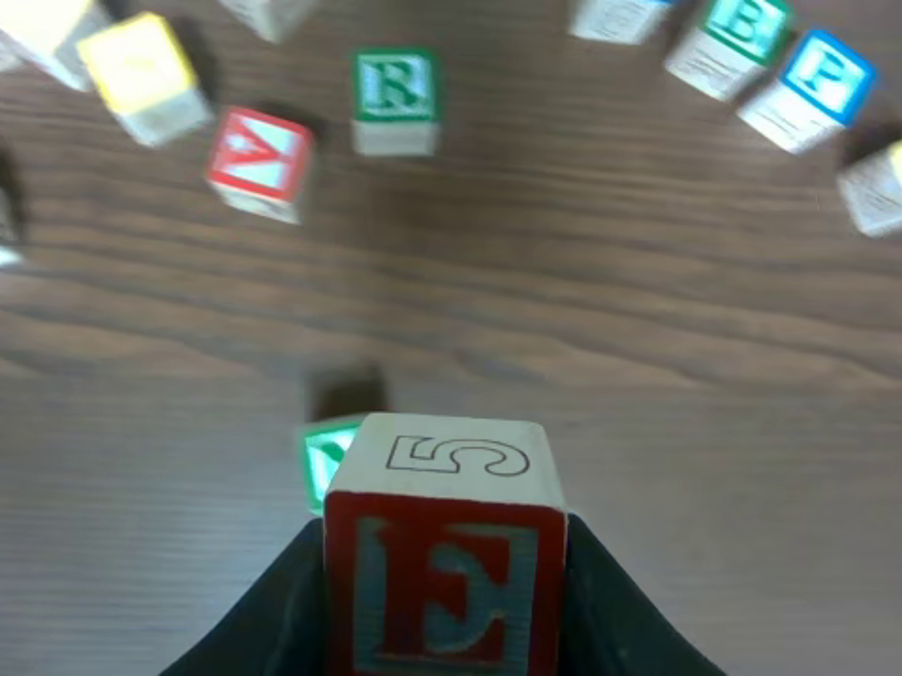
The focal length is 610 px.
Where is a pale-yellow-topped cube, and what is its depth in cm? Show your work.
Pixel: (134, 57)
Edge pixels: (96, 85), (177, 44)
Size in the image = √((177 − 96)² + (85 − 44)²) = 91 px
Physical size ≈ 3.2 cm
Distance from the camera = focal length × physical size ÷ size in the image = 610 × 3.2 ÷ 91 = 21.5 cm
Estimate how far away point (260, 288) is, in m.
0.243
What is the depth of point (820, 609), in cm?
25.4
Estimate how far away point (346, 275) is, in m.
0.246
